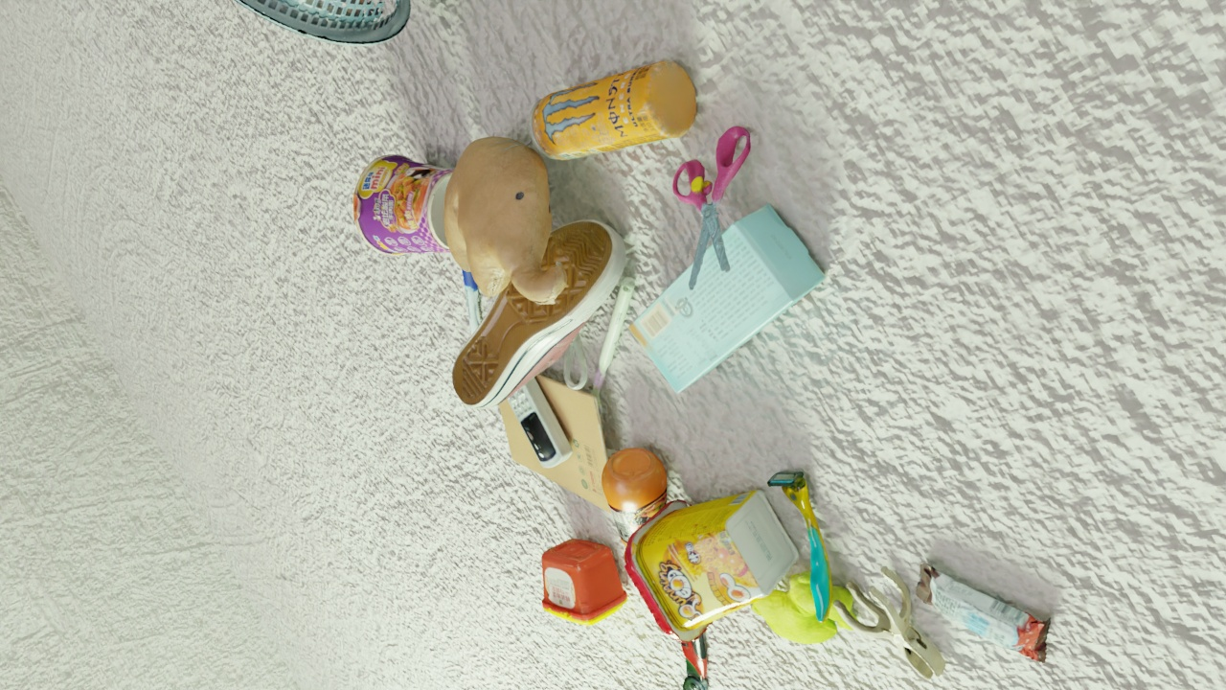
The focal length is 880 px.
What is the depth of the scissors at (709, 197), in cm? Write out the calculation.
Opposite edges: (719, 138), (693, 289)
Actual size across the line of sight ≈ 11.5 cm
Size in pixels = √((719 − 693)² + (289 − 138)²) = 153 px
Depth = focal length × actual size / size in pixels = 880 × 11.5 / 153 = 66.1 cm
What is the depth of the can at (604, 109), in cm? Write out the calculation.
Opposite edges: (531, 128), (696, 93)
Actual size across the line of sight ≈ 13.7 cm
Size in pixels = √((696 − 531)² + (128 − 93)²) = 169 px
Depth = focal length × actual size / size in pixels = 880 × 13.7 / 169 = 71.3 cm
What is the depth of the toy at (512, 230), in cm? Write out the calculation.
Opposite edges: (501, 136), (530, 301)
Actual size across the line of sight ≈ 15.0 cm
Size in pixels = √((530 − 501)² + (301 − 136)²) = 168 px
Depth = focal length × actual size / size in pixels = 880 × 15.0 / 168 = 78.6 cm
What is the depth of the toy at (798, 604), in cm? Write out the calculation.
Opposite edges: (751, 606), (852, 606)
Actual size across the line of sight ≈ 9.4 cm
Size in pixels = 852 − 751 = 101 px
Depth = focal length × actual size / size in pixels = 880 × 9.4 / 101 = 81.9 cm
